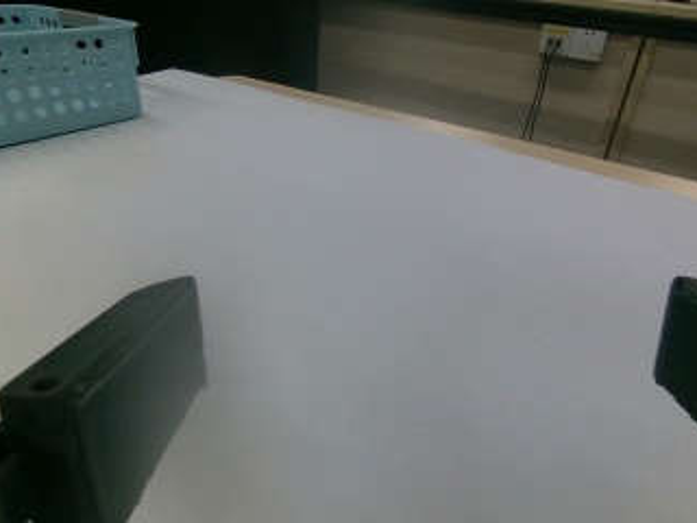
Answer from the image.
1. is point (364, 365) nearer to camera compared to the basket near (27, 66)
yep
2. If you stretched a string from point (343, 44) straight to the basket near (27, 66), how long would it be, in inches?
about 56.4 in
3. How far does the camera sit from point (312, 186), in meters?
about 0.349 m
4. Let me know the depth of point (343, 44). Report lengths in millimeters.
about 1665 mm
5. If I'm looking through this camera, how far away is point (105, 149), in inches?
about 15.9 in
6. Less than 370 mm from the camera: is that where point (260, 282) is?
yep
